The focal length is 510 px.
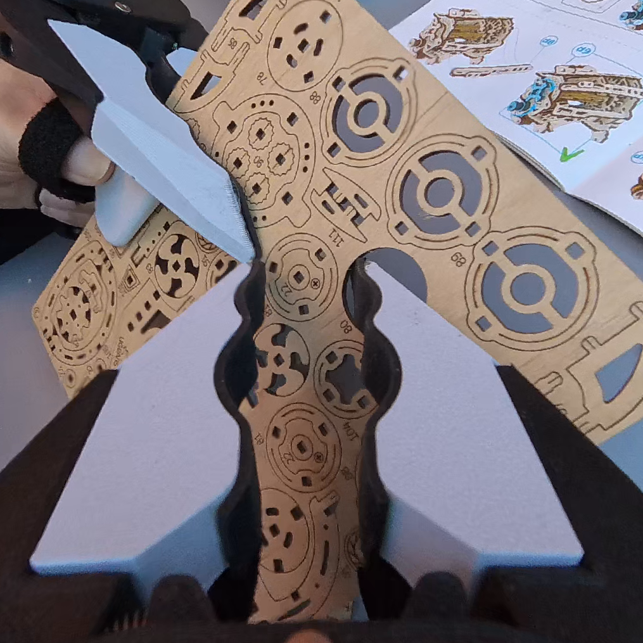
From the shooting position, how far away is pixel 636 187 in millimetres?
201

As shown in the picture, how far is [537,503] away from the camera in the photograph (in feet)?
0.233

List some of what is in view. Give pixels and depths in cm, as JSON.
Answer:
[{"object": "sheet", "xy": [432, 194], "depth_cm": 12.9}]

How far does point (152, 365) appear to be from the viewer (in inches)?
3.74

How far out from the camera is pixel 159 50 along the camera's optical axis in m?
0.198

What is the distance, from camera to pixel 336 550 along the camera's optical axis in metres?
0.150

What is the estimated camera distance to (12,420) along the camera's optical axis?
24.9 centimetres

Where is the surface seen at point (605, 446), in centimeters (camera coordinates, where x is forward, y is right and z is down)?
(16.9, 9.3, 4.1)

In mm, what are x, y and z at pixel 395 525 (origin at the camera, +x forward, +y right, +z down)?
(71, 10, 28)

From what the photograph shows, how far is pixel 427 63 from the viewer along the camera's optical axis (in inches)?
10.73

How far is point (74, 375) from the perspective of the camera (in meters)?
0.209

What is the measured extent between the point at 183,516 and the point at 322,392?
0.081m

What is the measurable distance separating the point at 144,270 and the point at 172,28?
101 millimetres

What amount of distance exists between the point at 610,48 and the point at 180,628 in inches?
11.06
